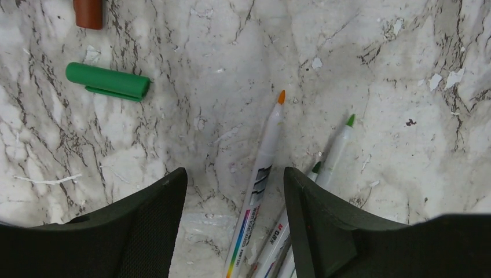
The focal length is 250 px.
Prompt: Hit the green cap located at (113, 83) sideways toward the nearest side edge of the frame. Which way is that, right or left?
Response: left

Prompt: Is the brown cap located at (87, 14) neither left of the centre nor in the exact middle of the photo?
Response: no

